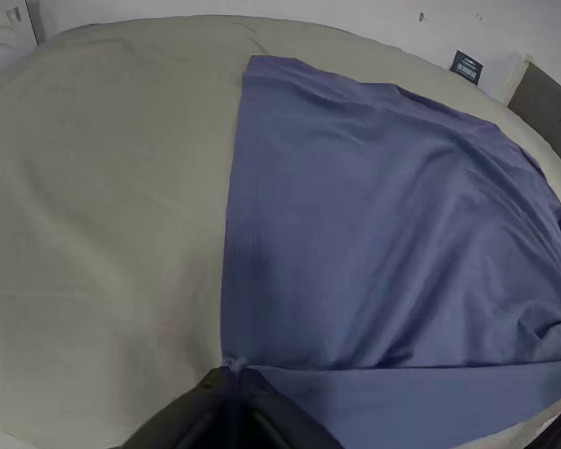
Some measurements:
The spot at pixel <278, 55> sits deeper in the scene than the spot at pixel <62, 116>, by 16.7 centimetres.
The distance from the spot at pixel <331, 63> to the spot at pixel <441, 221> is 34.8 centimetres.
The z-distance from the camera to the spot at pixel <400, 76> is 47.8 centimetres.
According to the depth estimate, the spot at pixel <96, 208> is 15.2 centimetres from the camera.
